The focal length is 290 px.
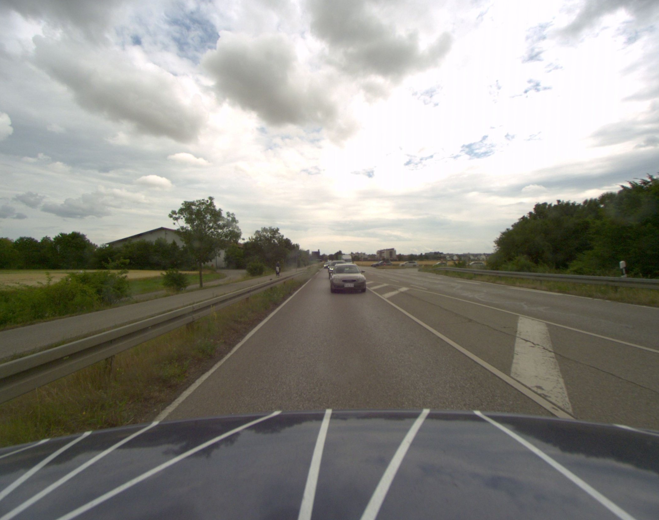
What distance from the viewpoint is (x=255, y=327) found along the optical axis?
7.31 metres

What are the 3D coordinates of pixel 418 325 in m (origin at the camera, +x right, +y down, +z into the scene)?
(2.28, 1.67, 7.35)

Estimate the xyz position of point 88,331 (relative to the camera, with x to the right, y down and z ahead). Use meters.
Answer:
(-6.42, 1.92, 7.62)

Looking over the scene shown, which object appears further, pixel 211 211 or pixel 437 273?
pixel 437 273

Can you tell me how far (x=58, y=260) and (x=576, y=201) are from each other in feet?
293

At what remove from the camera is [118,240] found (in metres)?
69.2

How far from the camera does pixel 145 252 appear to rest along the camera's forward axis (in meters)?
56.1

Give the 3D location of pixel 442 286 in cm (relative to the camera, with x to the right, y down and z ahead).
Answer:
(671, 158, 1705)

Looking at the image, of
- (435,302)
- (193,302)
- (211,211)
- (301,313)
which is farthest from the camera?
(211,211)

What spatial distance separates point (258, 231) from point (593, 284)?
50602mm

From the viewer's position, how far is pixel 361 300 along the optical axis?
12021mm

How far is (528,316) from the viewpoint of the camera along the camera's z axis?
316 inches

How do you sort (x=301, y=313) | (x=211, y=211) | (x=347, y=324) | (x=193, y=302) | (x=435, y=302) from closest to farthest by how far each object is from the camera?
1. (x=347, y=324)
2. (x=301, y=313)
3. (x=435, y=302)
4. (x=193, y=302)
5. (x=211, y=211)

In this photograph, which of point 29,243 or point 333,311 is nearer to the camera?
point 333,311

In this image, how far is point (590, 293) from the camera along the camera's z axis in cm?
1098

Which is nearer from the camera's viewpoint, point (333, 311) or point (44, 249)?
point (333, 311)

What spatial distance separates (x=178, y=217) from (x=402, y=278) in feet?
58.9

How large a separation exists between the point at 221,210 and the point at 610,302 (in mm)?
22728

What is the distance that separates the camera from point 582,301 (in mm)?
10225

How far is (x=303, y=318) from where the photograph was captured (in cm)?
853

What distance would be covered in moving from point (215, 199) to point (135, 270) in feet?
125

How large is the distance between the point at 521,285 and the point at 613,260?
22.2ft

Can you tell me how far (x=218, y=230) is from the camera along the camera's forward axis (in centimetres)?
2066
